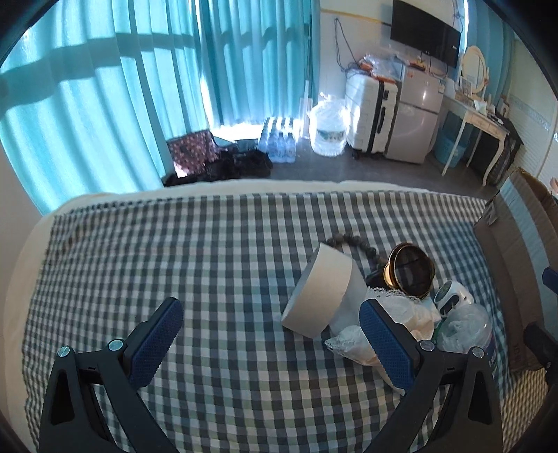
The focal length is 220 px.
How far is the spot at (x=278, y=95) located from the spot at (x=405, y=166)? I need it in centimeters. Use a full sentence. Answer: Measured point to point, the spot at (x=278, y=95) and the spot at (x=405, y=166) are 119.7 centimeters apart.
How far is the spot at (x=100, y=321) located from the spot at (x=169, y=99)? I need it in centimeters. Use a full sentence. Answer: Measured point to point, the spot at (x=100, y=321) and the spot at (x=169, y=99) are 138.2 centimeters apart.
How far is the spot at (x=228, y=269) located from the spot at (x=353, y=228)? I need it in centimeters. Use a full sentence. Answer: Measured point to point, the spot at (x=228, y=269) and the spot at (x=353, y=228) are 16.2 centimeters apart.
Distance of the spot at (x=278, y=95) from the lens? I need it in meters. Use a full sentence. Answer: The spot at (x=278, y=95) appears at a camera distance of 1.512 meters.
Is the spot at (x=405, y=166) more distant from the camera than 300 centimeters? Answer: No.
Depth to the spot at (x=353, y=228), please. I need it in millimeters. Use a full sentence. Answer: The estimated depth of the spot at (x=353, y=228) from the camera is 261 millimeters.
